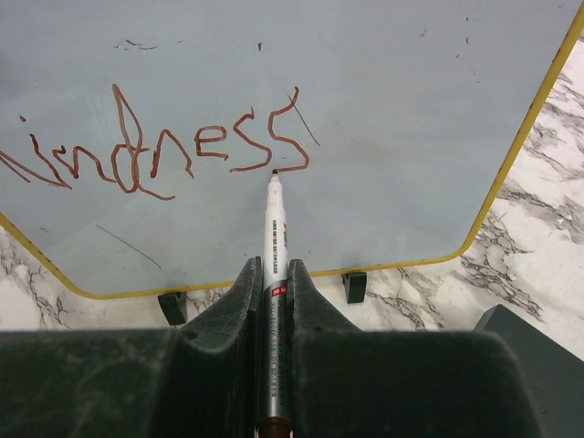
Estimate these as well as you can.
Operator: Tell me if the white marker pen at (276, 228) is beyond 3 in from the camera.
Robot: yes
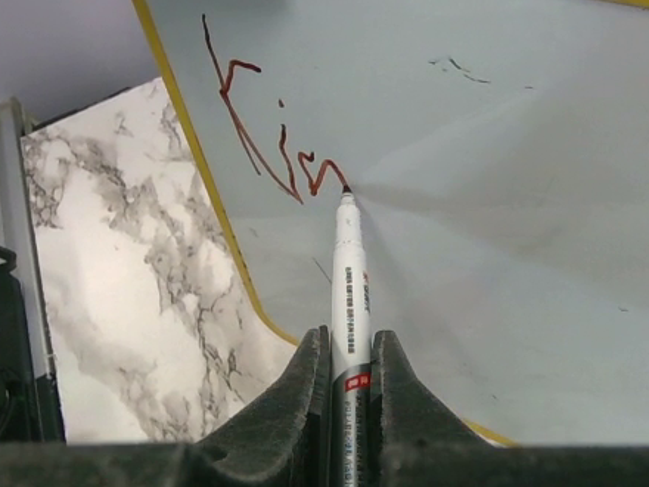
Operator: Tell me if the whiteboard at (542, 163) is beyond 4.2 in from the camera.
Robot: yes
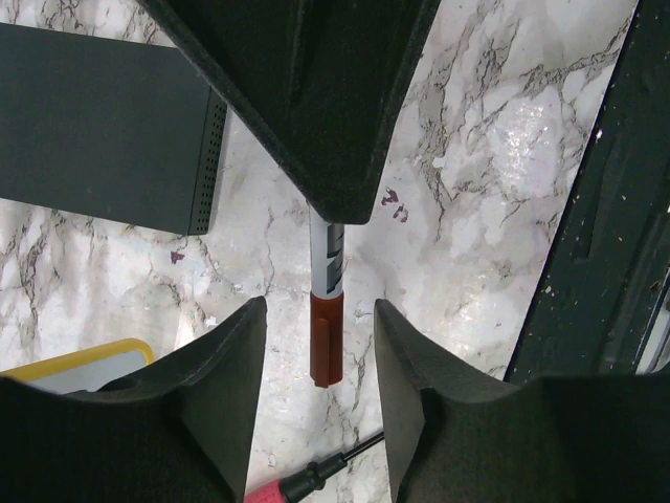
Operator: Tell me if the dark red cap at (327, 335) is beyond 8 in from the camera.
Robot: no
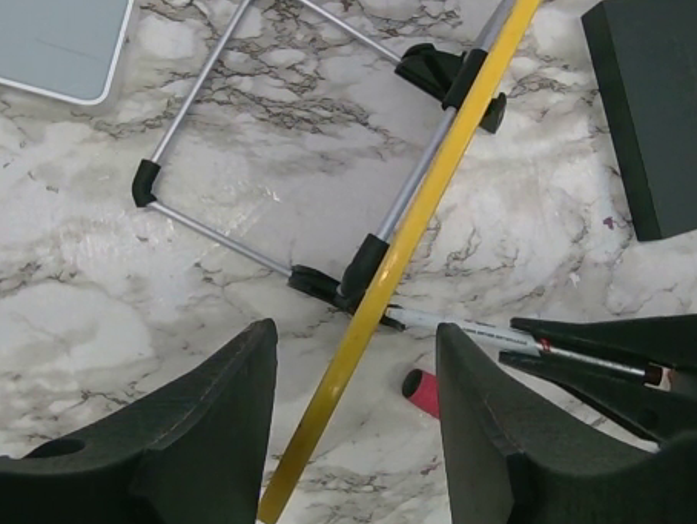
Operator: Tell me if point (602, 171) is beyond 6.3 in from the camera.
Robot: yes
